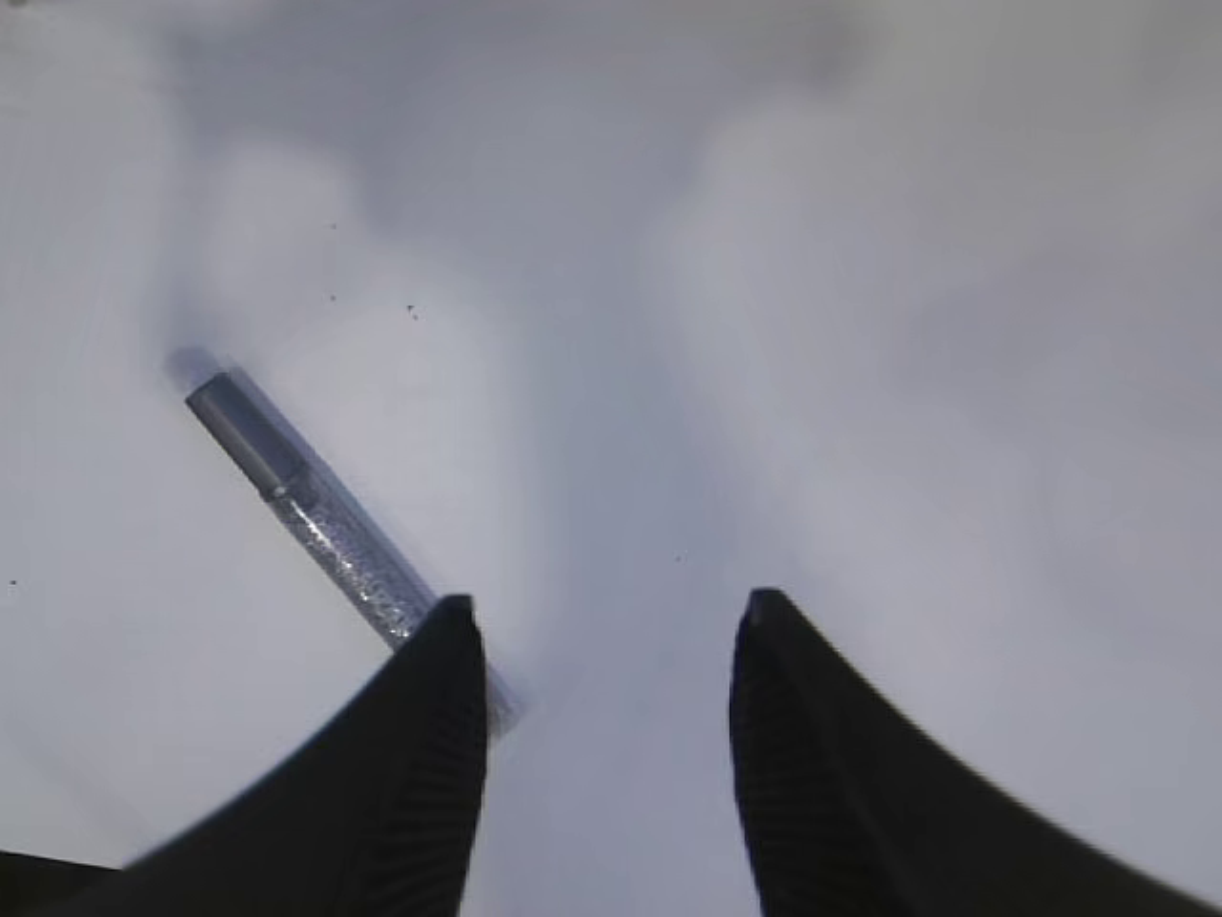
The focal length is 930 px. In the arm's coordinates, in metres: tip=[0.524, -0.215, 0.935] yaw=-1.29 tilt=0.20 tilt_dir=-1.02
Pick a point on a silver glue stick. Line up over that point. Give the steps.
Silver glue stick: pixel (316, 507)
Where the gripper would land: (495, 330)
Offset right in the picture ≈ -0.048 m
Offset up in the picture ≈ -0.041 m
Picture right, in the arm's axes = (cos(yaw), sin(yaw)) = (cos(-1.29), sin(-1.29)) = (0.277, -0.961)
Picture up, in the arm's axes = (-sin(yaw), cos(yaw)) = (0.961, 0.277)
Move = offset right × picture right + offset up × picture up = -0.048 × (0.277, -0.961) + (-0.041) × (0.961, 0.277) = (-0.053, 0.035) m
Goal = tip + move = (0.524, -0.215) + (-0.053, 0.035) = (0.471, -0.180) m
Length of the move = √((-0.053)² + 0.035²) = 0.064 m
Lined up before moving (within 0.02 m)? 0.064 ≥ 0.02, so no
